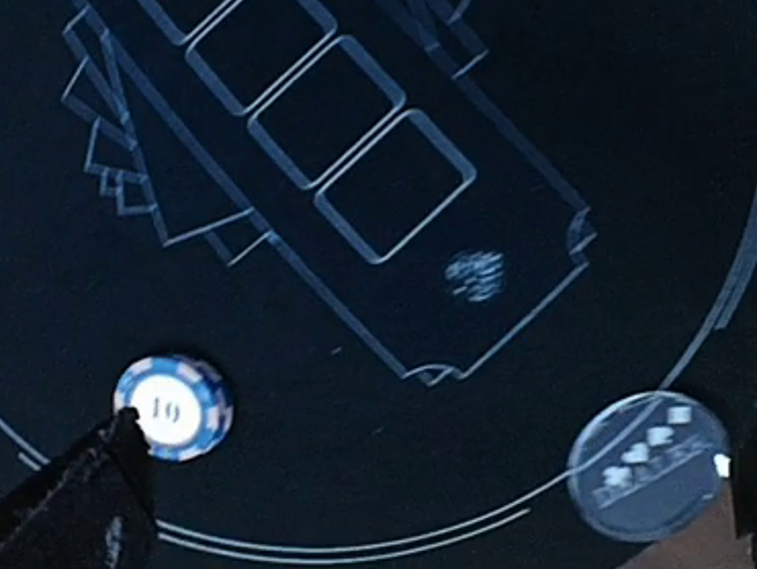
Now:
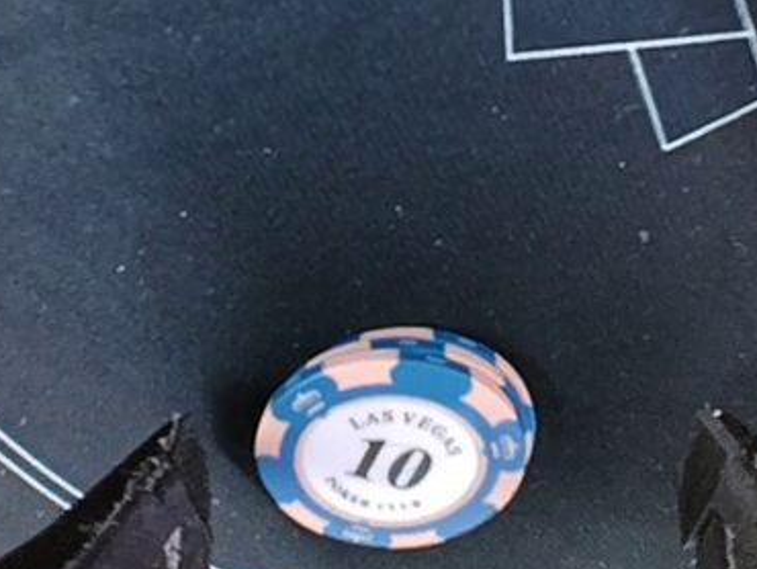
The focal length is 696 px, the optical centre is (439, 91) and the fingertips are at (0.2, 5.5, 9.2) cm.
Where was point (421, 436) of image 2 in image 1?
[172, 395]
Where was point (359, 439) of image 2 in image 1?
[149, 398]
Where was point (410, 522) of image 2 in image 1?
[183, 442]
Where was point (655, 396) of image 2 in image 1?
[276, 374]
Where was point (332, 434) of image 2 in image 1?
[140, 397]
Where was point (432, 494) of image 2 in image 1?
[185, 425]
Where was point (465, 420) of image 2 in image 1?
[184, 384]
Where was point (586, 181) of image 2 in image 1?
[206, 282]
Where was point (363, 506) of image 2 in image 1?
[162, 434]
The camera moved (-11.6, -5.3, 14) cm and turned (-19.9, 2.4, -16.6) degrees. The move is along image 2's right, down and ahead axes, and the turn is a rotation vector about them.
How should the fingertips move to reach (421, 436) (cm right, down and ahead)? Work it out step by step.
In image 1: (172, 395)
Lens distortion: noticeable, but triangulation still works here
Without the rotation = (172, 395) rotated by (19.9, -2.4, 16.6) degrees = (118, 56)
Disparity in y = 56 - 436 = -380 px
Pixels from centre = 56 - 91 = -35 px
Depth = (focal length × move down - pixels from centre × move ahead) / disparity = (696 × (-5.3) - (-35) × 14) / (-380) = (-3688.8 - (-490)) / (-380) = -3198.8 / (-380) = 8.4 cm
Right of the camera ≈ -0.2 cm
Down from the camera ≈ 4.6 cm
From the fingertips = (right, down, depth) - fingertips = (-0.2, 4.6, 8.4) - (0.2, 5.5, 9.2) = (-0.4, -0.9, -0.8) cm
Between the fingers? maybe
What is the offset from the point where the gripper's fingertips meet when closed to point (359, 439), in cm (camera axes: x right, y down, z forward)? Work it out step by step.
In image 1: (149, 398)
Lens distortion: too large to triangulate
Depth ≈ 8.8 cm
Right of the camera ≈ -1.1 cm
Down from the camera ≈ 4.9 cm
From the fingertips = (right, down, depth) - fingertips = (-1.1, 4.9, 8.8) - (0.2, 5.5, 9.2) = (-1.3, -0.6, -0.4) cm
Between the fingers? yes
